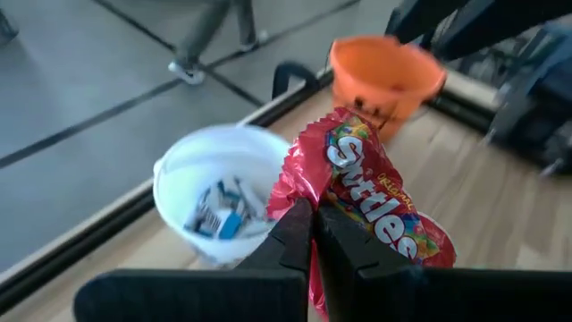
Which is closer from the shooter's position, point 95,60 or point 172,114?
point 172,114

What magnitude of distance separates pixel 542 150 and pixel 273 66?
1.986 meters

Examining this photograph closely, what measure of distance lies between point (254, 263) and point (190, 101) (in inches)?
77.18

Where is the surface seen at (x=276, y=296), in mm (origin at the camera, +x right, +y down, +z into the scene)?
(-1, 16, 34)

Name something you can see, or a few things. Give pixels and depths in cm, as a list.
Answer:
- white bucket (215,182): 36.2 cm
- shiny red candy packet (375,191): 11.4 cm

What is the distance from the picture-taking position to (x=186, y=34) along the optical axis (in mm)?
2444

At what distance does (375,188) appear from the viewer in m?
0.115

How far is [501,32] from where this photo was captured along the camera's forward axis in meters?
0.122

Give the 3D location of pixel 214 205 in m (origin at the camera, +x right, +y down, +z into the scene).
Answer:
(-0.084, 0.048, 0.335)

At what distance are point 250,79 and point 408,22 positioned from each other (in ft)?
6.808

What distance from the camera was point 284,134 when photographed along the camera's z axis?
501 mm

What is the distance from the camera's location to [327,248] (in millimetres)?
81

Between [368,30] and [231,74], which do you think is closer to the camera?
[231,74]

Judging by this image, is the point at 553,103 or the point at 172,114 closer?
the point at 553,103

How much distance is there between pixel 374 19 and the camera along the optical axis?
310.5cm

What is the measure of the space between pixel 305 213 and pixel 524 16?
123 millimetres

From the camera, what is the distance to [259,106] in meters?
1.908

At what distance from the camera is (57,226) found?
122.8cm
